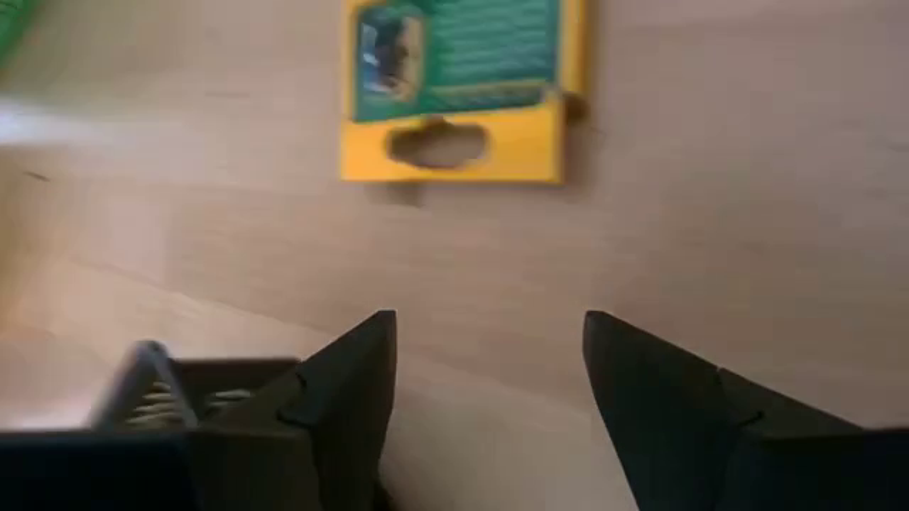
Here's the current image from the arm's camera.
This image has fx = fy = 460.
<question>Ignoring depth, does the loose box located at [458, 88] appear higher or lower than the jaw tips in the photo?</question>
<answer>higher</answer>
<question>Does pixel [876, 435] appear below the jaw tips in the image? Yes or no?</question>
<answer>yes</answer>
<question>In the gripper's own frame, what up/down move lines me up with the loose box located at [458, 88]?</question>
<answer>5.3 cm up</answer>
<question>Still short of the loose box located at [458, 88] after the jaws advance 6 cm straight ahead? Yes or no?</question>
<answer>no</answer>
